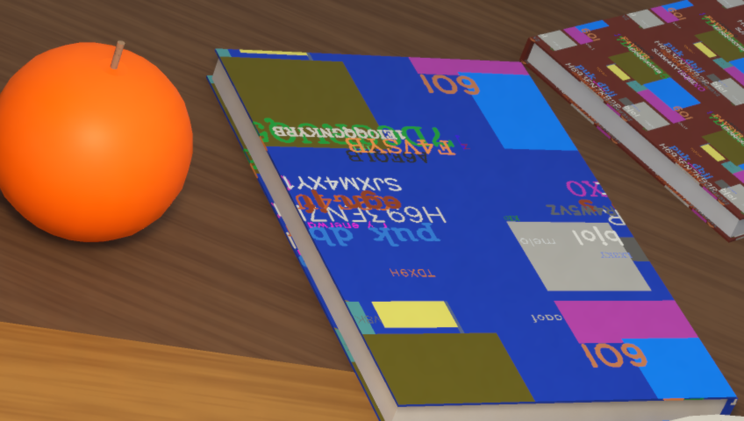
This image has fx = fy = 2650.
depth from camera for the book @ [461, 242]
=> 953 millimeters
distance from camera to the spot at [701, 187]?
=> 1039 millimeters
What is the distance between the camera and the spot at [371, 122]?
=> 998 millimeters
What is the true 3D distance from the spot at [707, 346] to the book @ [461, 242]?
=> 101 millimeters
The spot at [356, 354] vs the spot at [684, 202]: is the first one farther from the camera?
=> no
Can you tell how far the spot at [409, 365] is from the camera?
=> 887 millimeters
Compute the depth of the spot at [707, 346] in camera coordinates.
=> 975 millimeters
